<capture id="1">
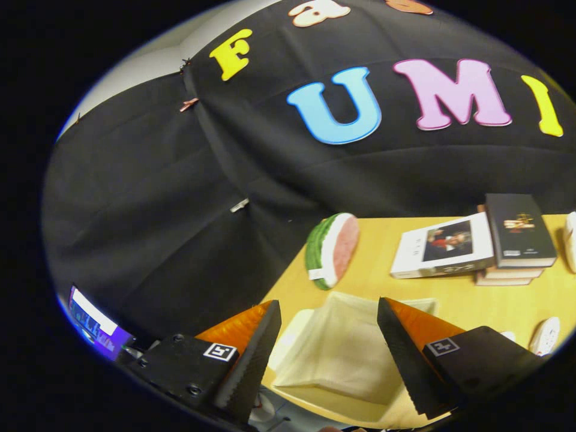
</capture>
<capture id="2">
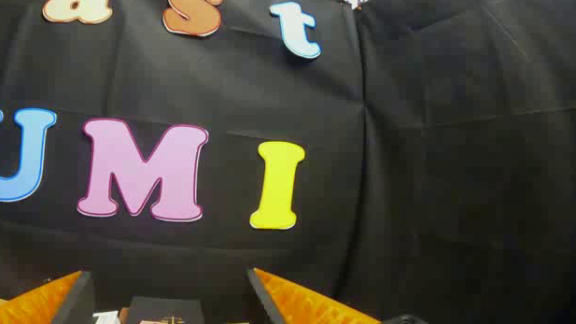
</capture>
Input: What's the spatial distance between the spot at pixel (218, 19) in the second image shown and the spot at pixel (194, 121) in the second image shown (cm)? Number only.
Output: 49.0
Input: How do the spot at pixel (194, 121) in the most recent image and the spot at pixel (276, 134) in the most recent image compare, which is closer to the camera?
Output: spot at pixel (194, 121) in the most recent image
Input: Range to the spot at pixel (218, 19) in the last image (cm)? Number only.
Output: 103.0
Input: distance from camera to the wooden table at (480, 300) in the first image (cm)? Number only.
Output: 24.5
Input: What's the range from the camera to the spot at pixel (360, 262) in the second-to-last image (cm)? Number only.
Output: 60.3
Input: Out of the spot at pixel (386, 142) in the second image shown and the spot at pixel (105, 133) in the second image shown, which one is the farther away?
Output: spot at pixel (386, 142) in the second image shown
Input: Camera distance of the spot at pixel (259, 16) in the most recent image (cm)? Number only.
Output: 113.3
